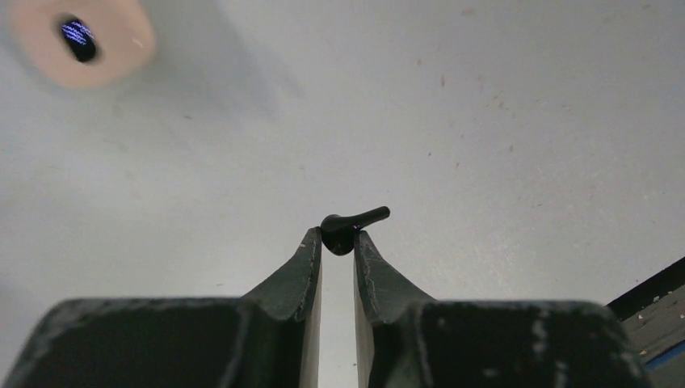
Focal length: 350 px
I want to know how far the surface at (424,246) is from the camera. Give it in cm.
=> 22.8 centimetres
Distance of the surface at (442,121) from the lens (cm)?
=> 20.3 centimetres
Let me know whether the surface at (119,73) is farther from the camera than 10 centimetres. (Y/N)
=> Y
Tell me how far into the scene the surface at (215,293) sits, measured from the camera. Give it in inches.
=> 8.6 inches
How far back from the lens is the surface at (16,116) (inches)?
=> 6.8 inches
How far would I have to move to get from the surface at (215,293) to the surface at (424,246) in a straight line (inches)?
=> 5.4 inches
